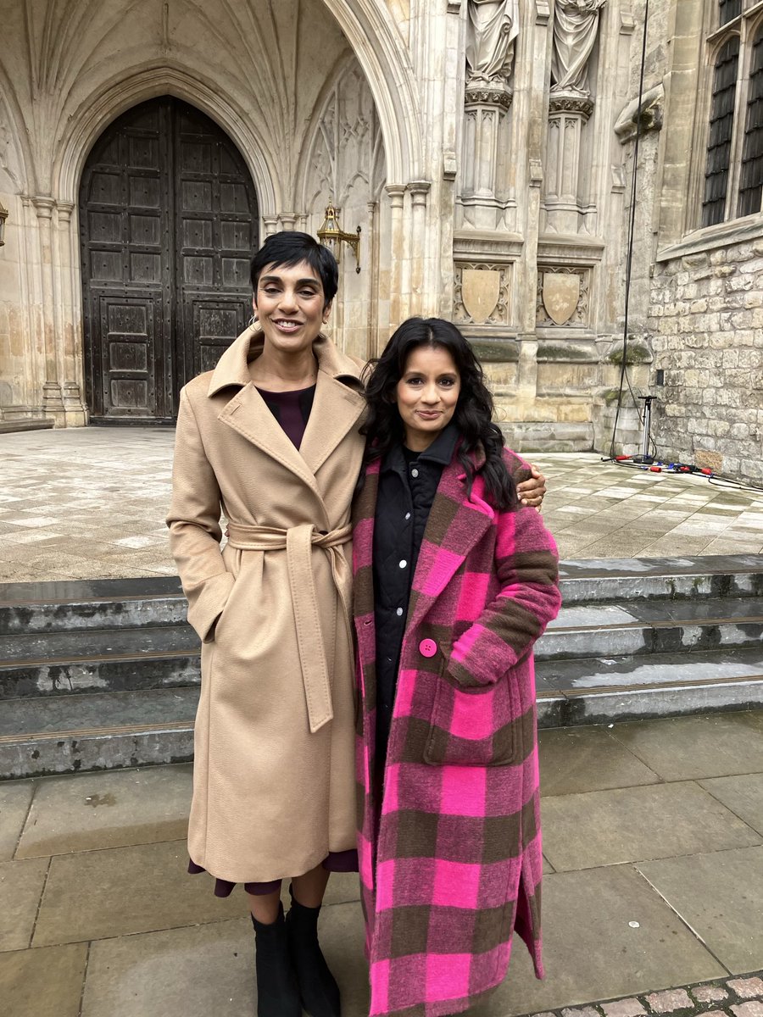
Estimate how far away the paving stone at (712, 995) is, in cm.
183.7
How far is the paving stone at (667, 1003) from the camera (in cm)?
181.4
